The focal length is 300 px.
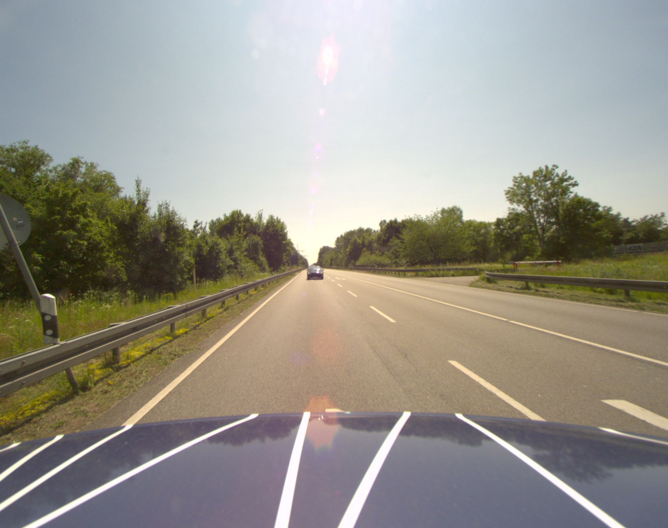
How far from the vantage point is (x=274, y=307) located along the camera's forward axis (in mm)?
11218

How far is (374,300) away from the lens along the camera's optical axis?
13.4m

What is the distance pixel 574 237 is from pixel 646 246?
5281 centimetres

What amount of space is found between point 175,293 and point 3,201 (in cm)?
1612

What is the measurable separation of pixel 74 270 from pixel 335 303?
14127 mm

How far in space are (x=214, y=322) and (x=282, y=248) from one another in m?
50.4

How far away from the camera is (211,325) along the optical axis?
7.85 metres

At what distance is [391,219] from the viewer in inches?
2966

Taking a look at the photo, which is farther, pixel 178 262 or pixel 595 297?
pixel 178 262

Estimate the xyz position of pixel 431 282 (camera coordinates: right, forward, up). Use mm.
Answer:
(7030, 22613, -1407)

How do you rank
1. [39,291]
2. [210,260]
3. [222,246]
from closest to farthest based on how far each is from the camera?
[39,291] < [210,260] < [222,246]

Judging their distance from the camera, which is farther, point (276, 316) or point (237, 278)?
point (237, 278)

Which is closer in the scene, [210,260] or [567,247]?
[210,260]

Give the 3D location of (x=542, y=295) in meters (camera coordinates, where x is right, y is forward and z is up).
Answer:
(8.31, 12.82, -1.28)

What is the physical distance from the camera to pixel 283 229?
196 feet

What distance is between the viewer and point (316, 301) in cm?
1303

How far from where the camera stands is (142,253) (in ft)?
53.0

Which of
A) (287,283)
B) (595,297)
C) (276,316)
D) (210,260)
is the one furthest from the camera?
(287,283)

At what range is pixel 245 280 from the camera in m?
23.7

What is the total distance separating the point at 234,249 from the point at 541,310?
23055 millimetres

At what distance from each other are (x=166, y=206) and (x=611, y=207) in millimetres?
65287

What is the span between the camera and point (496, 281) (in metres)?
16.1

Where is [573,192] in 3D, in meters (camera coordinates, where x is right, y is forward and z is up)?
(29.83, 40.48, 8.97)
